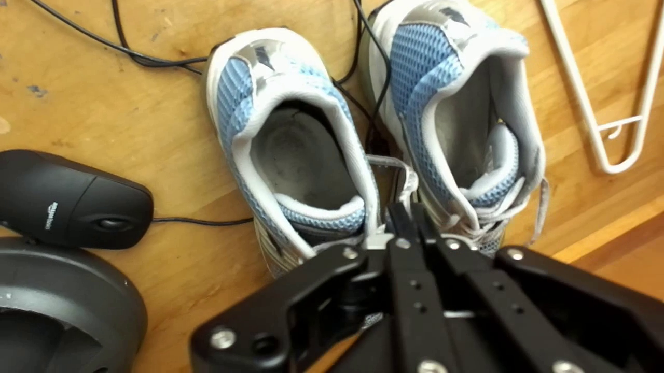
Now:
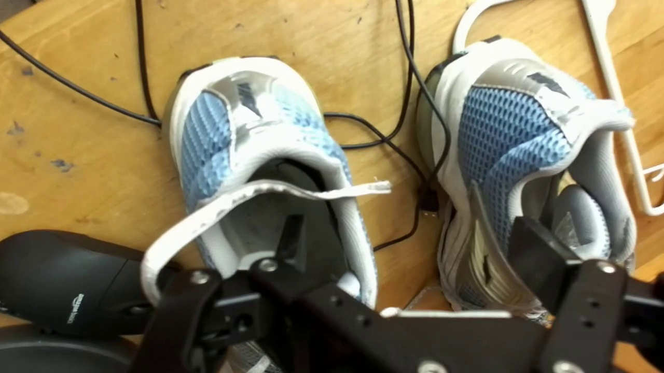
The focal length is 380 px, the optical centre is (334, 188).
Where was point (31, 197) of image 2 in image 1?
[11, 118]
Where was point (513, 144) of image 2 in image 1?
[424, 72]
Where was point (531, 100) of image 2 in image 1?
[438, 31]
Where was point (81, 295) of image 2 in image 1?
[55, 203]
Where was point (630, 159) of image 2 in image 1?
[584, 115]
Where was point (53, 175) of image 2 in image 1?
[29, 100]
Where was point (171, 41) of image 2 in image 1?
out of view
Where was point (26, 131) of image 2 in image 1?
[4, 57]
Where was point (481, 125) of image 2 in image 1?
[402, 59]
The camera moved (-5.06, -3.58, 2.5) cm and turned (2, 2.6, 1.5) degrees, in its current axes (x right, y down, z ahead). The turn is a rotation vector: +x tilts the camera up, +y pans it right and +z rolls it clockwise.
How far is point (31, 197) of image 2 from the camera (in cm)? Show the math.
In image 1: (11, 118)
Lens distortion: small
Corrected for the turn = (11, 118) rotated by (-2, -2.6, -1.5) degrees = (-20, 138)
Shift in y = 138 − 197 = -59 px
Pixels from centre = 138 − 188 = -50 px
Depth = (focal length × move down − pixels from centre × move ahead) / shift = (380 × (-3.58) − (-50) × 2.5) / (-59) = (-1360.4 − (-125)) / (-59) = -1235.4 / (-59) = 20.9 cm
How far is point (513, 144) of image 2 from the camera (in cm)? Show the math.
In image 1: (424, 72)
Lens distortion: small
Corrected for the turn = (424, 72) rotated by (-2, -2.6, -1.5) degrees = (402, 85)
Shift in x = 402 − 513 = -111 px
Pixels from centre = 402 − 334 = 68 px
Depth = (focal length × move right − pixels from centre × move ahead) / shift = (380 × (-5.06) − 68 × 2.5) / (-111) = (-1922.8 − 170) / (-111) = -2092.8 / (-111) = 18.9 cm
